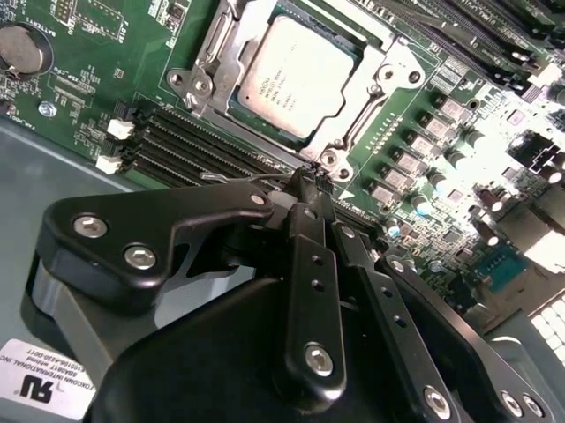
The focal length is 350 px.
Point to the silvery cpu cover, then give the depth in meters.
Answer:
(393, 66), 0.152 meters

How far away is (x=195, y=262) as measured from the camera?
103 mm

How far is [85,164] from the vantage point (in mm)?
184

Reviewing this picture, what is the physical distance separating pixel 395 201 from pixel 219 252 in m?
0.117

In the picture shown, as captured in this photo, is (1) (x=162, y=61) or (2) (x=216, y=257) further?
(1) (x=162, y=61)

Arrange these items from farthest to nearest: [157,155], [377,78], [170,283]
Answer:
[157,155]
[377,78]
[170,283]

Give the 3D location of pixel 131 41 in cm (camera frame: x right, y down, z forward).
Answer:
(-6.8, -7.6, 15.6)

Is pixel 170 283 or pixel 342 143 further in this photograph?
pixel 342 143

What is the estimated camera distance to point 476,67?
0.152 metres

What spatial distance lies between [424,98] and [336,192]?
0.063 meters

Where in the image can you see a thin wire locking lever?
[237,180]

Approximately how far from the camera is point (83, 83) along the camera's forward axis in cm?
16.7

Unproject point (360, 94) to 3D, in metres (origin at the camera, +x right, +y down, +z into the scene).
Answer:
(0.036, -0.052, 0.156)

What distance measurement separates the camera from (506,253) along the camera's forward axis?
0.649ft

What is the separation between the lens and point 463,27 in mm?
145

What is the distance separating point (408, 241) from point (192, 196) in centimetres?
14.5

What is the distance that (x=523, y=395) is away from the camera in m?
0.082

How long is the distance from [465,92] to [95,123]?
18.1 cm

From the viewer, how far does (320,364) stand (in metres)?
0.063
